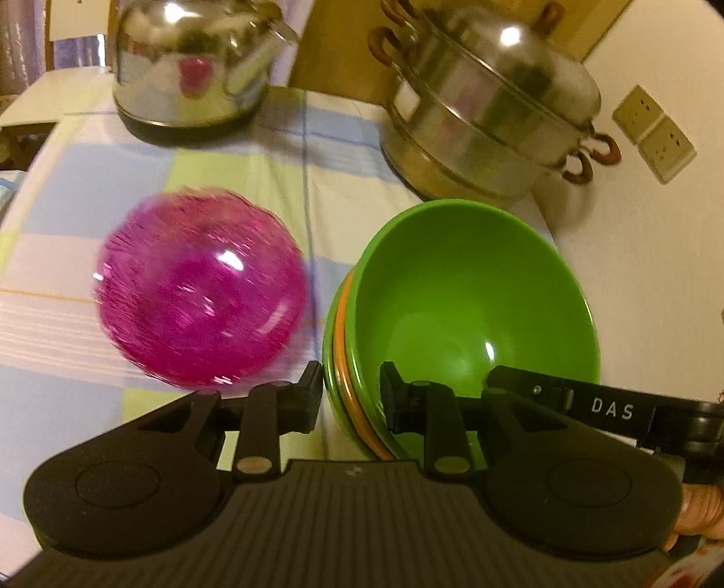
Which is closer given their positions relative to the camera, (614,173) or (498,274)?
(498,274)

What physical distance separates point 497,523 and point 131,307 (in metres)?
0.287

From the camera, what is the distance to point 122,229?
242 mm

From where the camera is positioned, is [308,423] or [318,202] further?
[318,202]

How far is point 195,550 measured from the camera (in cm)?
3.5

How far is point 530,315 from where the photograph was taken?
196 mm

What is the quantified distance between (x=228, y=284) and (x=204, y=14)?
289mm

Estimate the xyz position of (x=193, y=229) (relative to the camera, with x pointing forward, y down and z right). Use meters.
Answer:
(0.291, -0.053, -0.150)

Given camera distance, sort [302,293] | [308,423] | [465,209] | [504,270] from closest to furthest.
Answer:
[308,423] < [465,209] < [504,270] < [302,293]

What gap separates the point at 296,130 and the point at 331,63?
0.496 ft

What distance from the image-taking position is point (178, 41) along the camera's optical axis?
0.250 metres

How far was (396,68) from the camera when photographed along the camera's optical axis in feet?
1.253

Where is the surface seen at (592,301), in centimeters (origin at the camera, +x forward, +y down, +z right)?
(47.8, 2.6, 41.5)

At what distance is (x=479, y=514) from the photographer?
4.5 cm

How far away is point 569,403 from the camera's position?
5.11 inches

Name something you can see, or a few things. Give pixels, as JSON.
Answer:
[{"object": "pink translucent glass bowl", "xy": [198, 290]}]

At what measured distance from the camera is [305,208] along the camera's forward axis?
0.388 meters

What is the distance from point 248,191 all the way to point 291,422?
0.331 m
